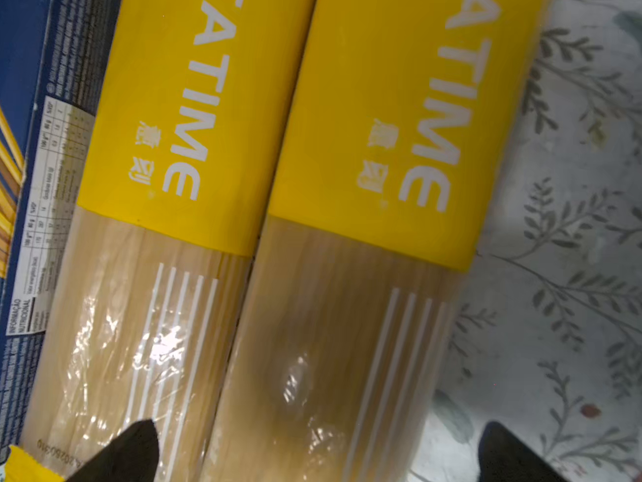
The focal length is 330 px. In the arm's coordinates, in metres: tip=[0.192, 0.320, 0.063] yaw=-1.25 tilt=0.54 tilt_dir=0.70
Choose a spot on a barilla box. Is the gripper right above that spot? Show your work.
Barilla box: pixel (11, 44)
Where the gripper would land: (325, 412)
Error right in the picture: about -0.125 m
Error up in the picture: about 0.130 m
Picture right, in the arm's axes = (cos(yaw), sin(yaw)) = (cos(-1.25), sin(-1.25)) = (0.315, -0.949)
Picture up, in the arm's axes = (-sin(yaw), cos(yaw)) = (0.949, 0.315)
Move = error right * picture right + error up * picture up = -0.125 * (0.315, -0.949) + 0.130 * (0.949, 0.315) = (0.084, 0.160) m
Target = tip + move = (0.192, 0.320) + (0.084, 0.160) = (0.276, 0.480) m
Length of the move = sqrt(0.084^2 + 0.160^2) = 0.181 m
Lined up (within 0.02 m)? 0.181 >= 0.02, so no
